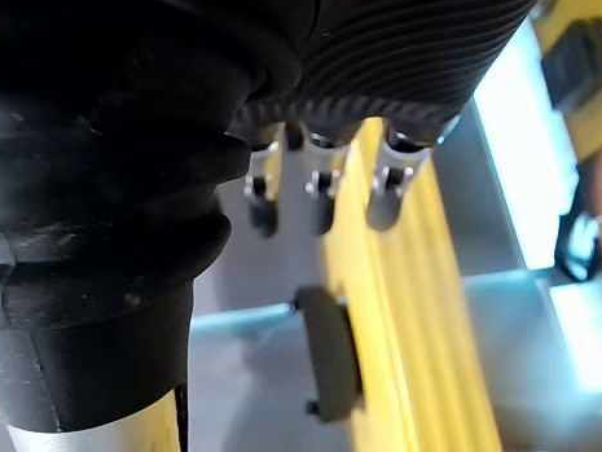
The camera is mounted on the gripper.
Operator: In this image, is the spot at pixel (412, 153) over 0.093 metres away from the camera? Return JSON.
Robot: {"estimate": true}
